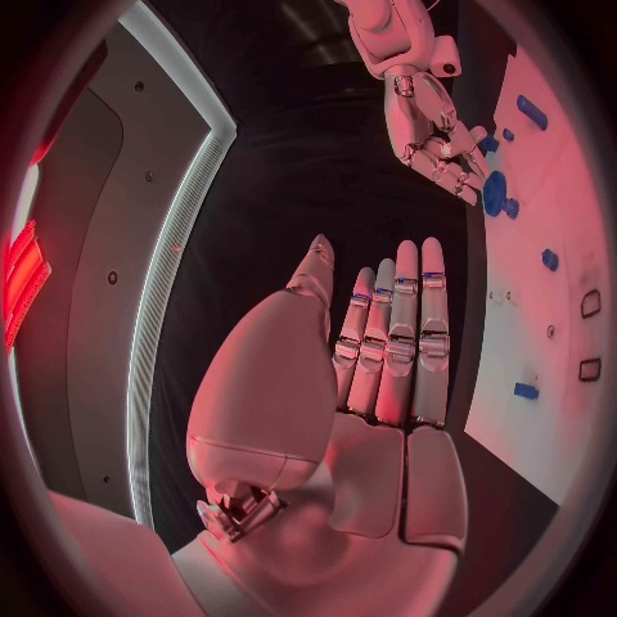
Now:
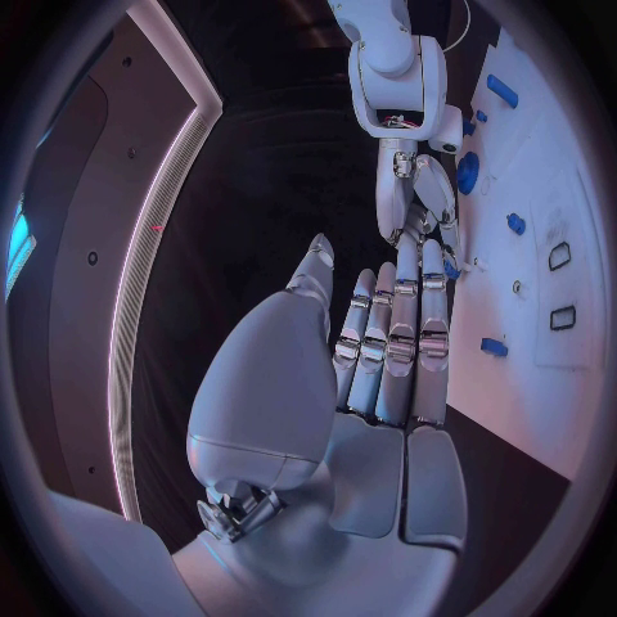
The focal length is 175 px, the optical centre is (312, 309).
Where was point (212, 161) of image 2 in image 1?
[229, 183]
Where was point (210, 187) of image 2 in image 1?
[227, 209]
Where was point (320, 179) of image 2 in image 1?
[339, 200]
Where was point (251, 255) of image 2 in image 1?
[270, 280]
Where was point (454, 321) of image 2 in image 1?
[484, 358]
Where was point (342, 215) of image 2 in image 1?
[363, 237]
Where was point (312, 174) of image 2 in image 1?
[331, 195]
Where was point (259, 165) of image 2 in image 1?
[275, 187]
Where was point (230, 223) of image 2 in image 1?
[249, 246]
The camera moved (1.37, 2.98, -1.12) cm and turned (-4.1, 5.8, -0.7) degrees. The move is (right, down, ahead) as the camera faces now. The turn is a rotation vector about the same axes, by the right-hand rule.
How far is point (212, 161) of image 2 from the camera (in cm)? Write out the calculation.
Same point in image 1: (229, 183)
Lens distortion: too large to triangulate
Depth ≈ 89.1 cm
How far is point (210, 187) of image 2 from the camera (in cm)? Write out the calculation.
Same point in image 1: (227, 209)
Lens distortion: too large to triangulate
Depth ≈ 83.3 cm
